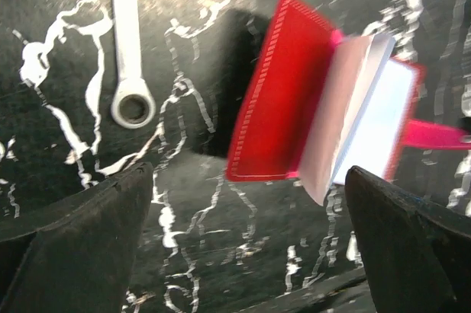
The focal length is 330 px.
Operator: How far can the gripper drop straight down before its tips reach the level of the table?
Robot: around 63 millimeters
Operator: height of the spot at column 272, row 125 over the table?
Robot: around 34 millimeters
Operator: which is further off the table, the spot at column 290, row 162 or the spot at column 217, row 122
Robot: the spot at column 290, row 162
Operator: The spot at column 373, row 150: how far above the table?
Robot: around 23 millimeters
